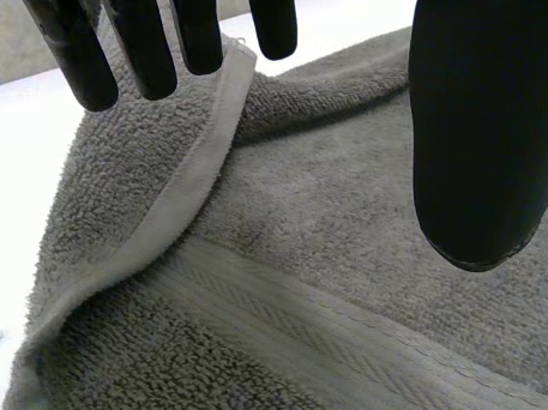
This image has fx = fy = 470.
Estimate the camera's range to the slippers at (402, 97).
not in frame
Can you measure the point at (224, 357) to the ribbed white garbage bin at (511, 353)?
no ribbed white garbage bin in this image
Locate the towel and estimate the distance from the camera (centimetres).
(366, 282), 16.9 centimeters
